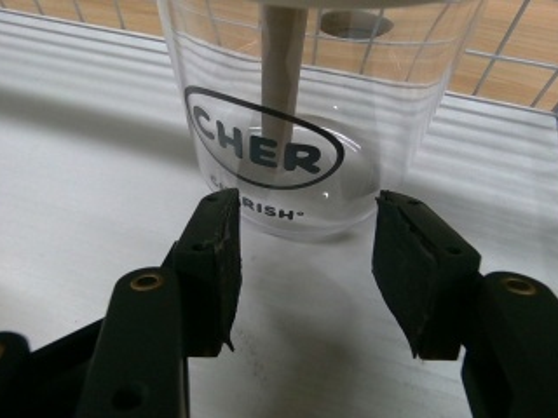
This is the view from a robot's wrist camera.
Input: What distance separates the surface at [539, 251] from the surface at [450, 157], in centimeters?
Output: Estimated: 4.6 centimeters.
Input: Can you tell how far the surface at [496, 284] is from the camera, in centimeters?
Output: Roughly 6.7 centimeters.
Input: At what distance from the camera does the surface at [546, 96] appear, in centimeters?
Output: Roughly 19.1 centimeters from the viewpoint.
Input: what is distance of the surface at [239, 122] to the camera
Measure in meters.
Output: Looks like 0.082 meters.
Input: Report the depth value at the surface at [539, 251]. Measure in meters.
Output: Close to 0.127 meters.
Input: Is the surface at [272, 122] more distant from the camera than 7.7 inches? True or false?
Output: false
